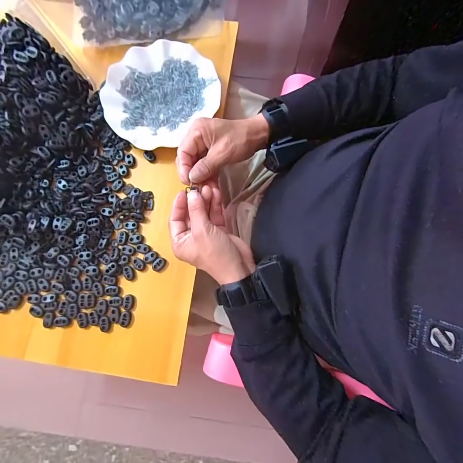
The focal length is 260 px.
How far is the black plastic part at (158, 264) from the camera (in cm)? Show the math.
Endpoints: (163, 258), (154, 271)
Physical size ≈ 2.3 cm
Size in the image = √((163 - 154)² + (271 - 258)²) = 16 px
Distance = focal length · physical size / size in the image = 260 · 2.3 / 16 = 37.4 cm
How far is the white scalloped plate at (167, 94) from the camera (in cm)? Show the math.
Endpoints: (99, 94), (220, 94)
Physical size ≈ 19.6 cm
Size in the image = 220 - 99 = 121 px
Distance = focal length · physical size / size in the image = 260 · 19.6 / 121 = 42.1 cm
